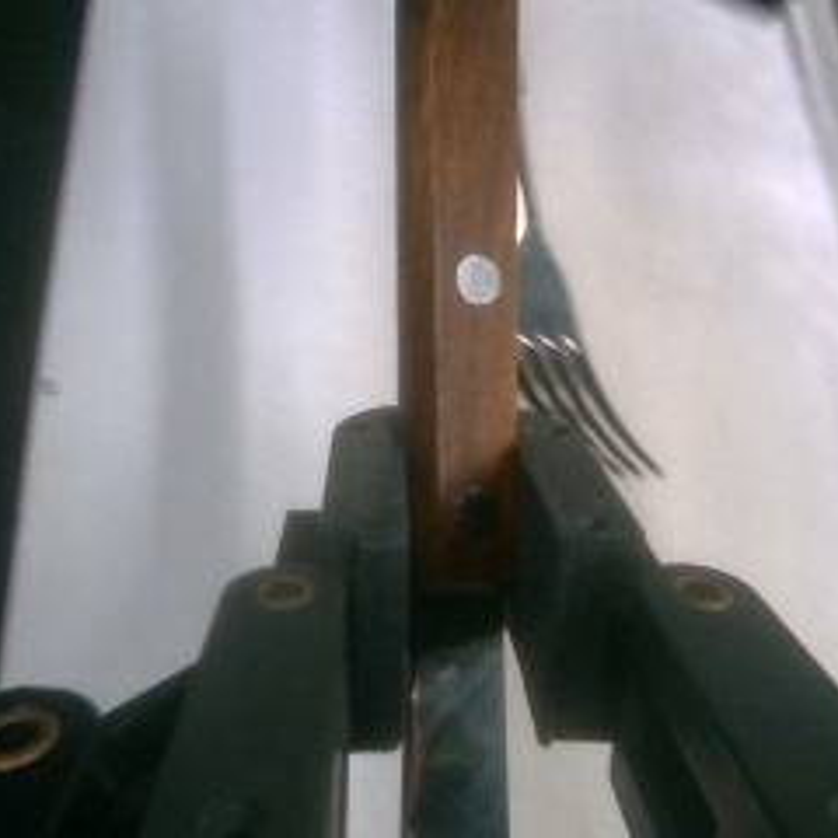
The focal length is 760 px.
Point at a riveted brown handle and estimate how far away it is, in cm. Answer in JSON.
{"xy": [459, 480], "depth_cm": 8.1}
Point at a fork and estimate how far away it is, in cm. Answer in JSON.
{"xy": [560, 389], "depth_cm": 17.8}
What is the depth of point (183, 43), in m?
0.169
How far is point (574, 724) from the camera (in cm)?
7.2
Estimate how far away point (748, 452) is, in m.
0.195
